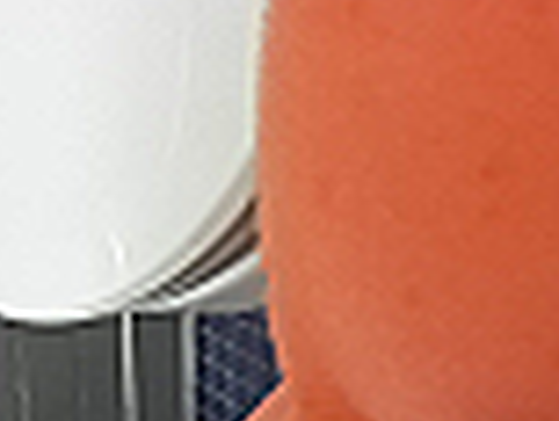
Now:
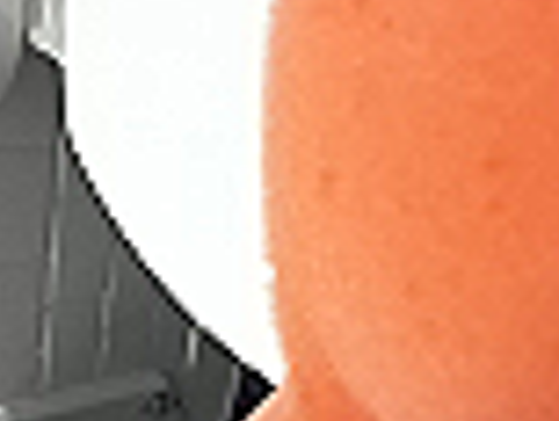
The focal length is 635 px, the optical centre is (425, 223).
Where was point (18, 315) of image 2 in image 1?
out of view
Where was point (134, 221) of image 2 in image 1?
out of view
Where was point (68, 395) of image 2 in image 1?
out of view
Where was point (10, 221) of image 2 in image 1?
out of view
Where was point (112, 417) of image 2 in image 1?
out of view
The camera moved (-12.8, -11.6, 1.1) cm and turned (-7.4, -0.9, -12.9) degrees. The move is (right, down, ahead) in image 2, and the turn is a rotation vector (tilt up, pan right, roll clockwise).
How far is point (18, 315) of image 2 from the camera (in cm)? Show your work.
In image 1: out of view, so can't triangulate
Estimated depth ≈ 81.9 cm
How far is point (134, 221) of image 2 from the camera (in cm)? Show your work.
In image 1: out of view, so can't triangulate
Estimated depth ≈ 35.5 cm
